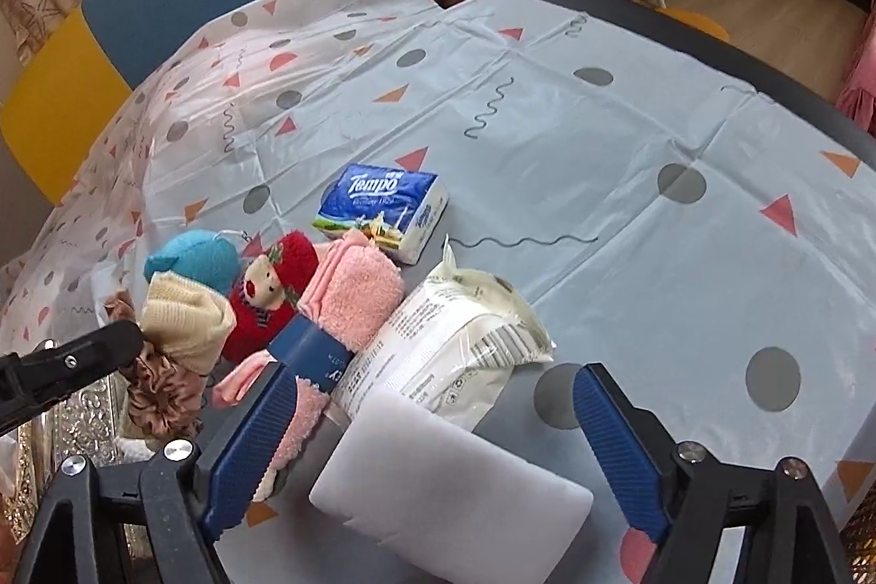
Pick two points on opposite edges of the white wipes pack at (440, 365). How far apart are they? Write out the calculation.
Real span: about 6.4 cm
Endpoints: (385, 323), (492, 406)
Span in pixels = sqrt((492 - 385)^2 + (406 - 323)^2) = 135 px
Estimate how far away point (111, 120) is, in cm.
68.2
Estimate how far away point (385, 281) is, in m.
0.207
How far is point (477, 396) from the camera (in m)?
0.171
